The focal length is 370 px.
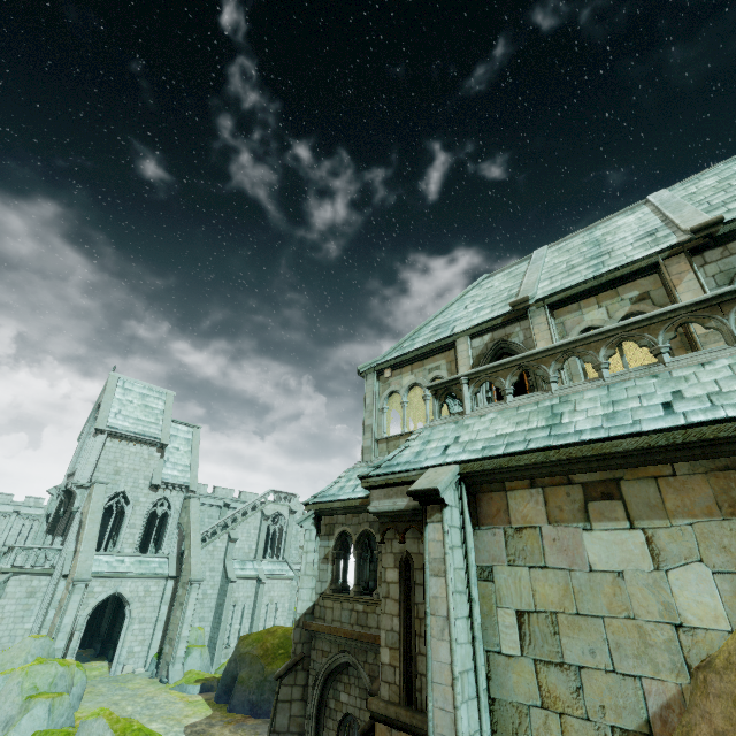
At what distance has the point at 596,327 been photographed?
1012 cm

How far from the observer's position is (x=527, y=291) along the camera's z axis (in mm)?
12430

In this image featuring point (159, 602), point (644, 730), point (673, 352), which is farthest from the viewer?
point (159, 602)

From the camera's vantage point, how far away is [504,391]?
8.66 metres

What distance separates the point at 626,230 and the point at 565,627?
41.9 feet

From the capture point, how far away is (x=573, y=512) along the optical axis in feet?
19.8

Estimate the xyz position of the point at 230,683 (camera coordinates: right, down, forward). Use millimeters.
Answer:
(-7784, 17880, 20844)

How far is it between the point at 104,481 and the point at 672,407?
32629mm

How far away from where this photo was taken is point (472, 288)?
59.9ft

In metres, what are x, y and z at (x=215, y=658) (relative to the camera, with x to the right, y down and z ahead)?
(-12.06, 22.98, 29.12)

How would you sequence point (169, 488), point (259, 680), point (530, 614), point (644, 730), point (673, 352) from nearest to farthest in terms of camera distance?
point (644, 730)
point (530, 614)
point (673, 352)
point (259, 680)
point (169, 488)

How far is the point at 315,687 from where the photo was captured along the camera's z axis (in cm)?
1068

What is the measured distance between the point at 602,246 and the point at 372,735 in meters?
15.0

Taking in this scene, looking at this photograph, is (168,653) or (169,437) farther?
(169,437)

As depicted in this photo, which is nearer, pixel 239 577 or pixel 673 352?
pixel 673 352

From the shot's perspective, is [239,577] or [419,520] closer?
[419,520]

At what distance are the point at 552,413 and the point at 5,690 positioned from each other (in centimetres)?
2486

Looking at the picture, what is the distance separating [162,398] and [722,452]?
37825mm

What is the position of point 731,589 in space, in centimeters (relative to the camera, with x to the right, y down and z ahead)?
(454, 276, 459)

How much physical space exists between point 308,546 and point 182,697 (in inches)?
691

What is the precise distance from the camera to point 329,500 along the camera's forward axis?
1301 centimetres

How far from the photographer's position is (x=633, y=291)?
32.2ft

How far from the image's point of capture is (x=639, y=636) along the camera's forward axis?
4.98 meters
